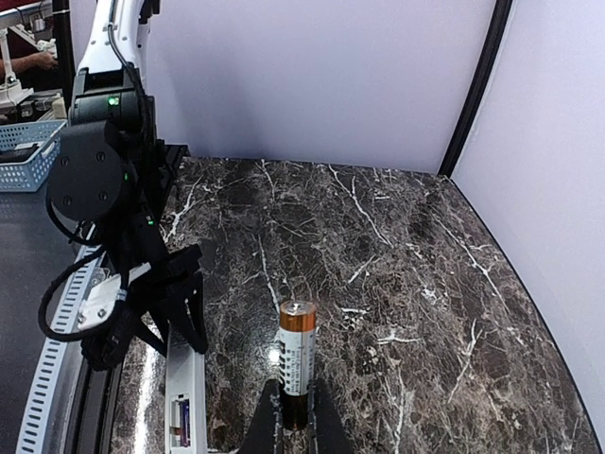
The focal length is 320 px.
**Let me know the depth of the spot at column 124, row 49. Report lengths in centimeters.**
25.3 cm.

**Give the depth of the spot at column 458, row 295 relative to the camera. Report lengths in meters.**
0.509 m.

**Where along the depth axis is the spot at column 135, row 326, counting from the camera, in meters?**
0.224 m.

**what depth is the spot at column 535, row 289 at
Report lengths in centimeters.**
53.3 cm.

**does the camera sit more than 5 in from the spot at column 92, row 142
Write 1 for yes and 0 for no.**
1

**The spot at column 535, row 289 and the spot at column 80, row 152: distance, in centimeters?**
75.3 cm.

